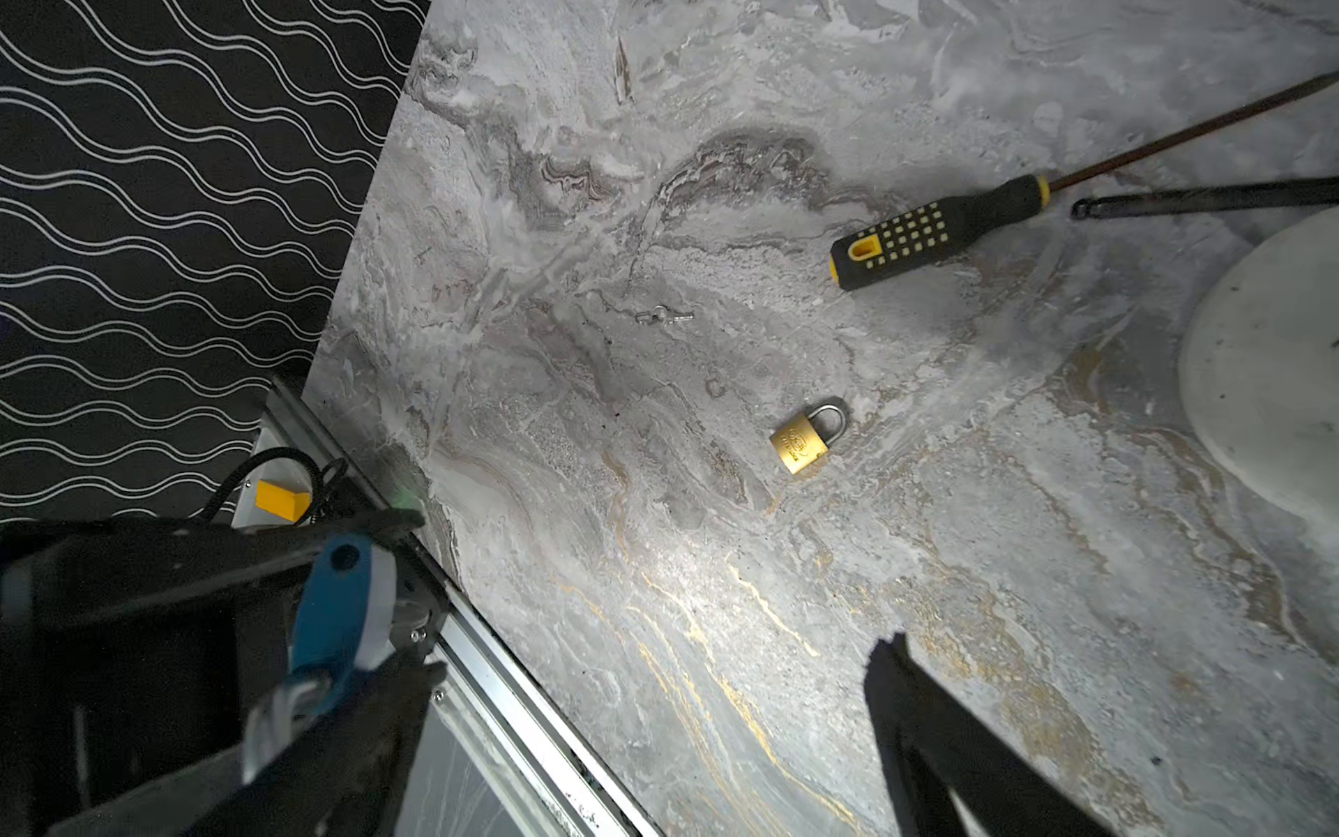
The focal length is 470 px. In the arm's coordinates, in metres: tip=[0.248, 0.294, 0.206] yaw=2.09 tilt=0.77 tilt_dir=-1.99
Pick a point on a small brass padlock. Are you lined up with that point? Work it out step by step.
Small brass padlock: at (797, 443)
Where the gripper would land, going straight down: (813, 541)
Error right in the image ≈ -0.004 m
Error up in the image ≈ 0.052 m
Image right, in the arm's axes = (cos(yaw), sin(yaw)) = (cos(2.09), sin(2.09)) = (-0.496, 0.868)
Image up, in the arm's axes = (-sin(yaw), cos(yaw)) = (-0.868, -0.496)
Move = error right * image right + error up * image up = -0.004 * (-0.496, 0.868) + 0.052 * (-0.868, -0.496) = (-0.043, -0.029) m
Target = tip + move = (0.248, 0.294) + (-0.043, -0.029) = (0.205, 0.265) m
Length of the move = sqrt((-0.043)^2 + (-0.029)^2) = 0.052 m
Lined up (within 0.02 m)? 0.052 >= 0.02, so no
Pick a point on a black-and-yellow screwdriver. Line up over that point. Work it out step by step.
Black-and-yellow screwdriver: at (927, 234)
Where the gripper would land, going straight down: (813, 541)
Error right in the image ≈ 0.065 m
Error up in the image ≈ 0.144 m
Image right, in the arm's axes = (cos(yaw), sin(yaw)) = (cos(2.09), sin(2.09)) = (-0.496, 0.868)
Image up, in the arm's axes = (-sin(yaw), cos(yaw)) = (-0.868, -0.496)
Move = error right * image right + error up * image up = 0.065 * (-0.496, 0.868) + 0.144 * (-0.868, -0.496) = (-0.157, -0.015) m
Target = tip + move = (0.248, 0.294) + (-0.157, -0.015) = (0.091, 0.279) m
Length of the move = sqrt((-0.157)^2 + (-0.015)^2) = 0.158 m
Lined up already (within 0.02 m)? 0.158 >= 0.02, so no
